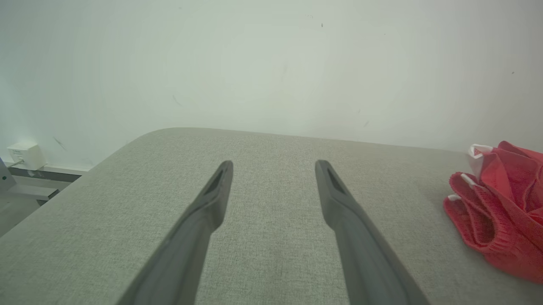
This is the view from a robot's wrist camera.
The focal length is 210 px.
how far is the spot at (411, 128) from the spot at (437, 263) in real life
About 21.4 in.
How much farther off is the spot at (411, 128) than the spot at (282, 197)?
About 14.0 in.
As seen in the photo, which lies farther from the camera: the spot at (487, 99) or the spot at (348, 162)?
The spot at (487, 99).
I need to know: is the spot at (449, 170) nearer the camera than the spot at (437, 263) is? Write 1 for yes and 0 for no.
0
